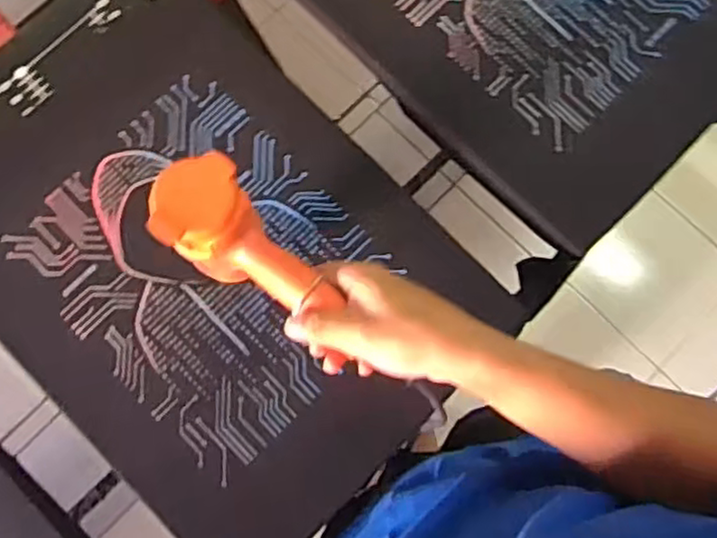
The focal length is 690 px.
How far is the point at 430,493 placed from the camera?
0.507 m

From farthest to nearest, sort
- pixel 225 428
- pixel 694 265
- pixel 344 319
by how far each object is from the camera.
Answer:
pixel 694 265
pixel 225 428
pixel 344 319

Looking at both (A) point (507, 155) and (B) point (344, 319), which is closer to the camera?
(B) point (344, 319)

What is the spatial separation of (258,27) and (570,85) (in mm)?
413

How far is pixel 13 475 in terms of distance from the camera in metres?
0.692

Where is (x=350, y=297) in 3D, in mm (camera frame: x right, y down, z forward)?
(-6, 20, 475)

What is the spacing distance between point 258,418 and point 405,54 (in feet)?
1.403

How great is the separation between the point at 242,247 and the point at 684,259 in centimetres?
165.7

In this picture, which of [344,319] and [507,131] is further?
[507,131]

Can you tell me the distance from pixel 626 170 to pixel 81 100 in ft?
1.943

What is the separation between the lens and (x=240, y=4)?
0.901m

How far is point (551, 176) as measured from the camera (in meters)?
0.751

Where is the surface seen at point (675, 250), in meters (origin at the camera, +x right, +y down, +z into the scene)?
(0.846, -0.052, 1.871)

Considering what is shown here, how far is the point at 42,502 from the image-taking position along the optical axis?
69.2 centimetres

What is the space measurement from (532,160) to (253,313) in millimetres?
342

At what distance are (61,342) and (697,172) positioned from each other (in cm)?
156.0

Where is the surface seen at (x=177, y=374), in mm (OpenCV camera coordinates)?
(-184, 107, 699)

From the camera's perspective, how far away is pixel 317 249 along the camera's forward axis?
2.355 ft

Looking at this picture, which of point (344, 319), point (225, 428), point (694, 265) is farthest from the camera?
point (694, 265)

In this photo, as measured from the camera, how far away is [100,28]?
2.469ft

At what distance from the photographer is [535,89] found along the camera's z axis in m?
0.757

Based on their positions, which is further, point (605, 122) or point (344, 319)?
point (605, 122)

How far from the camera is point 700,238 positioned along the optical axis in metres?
1.796
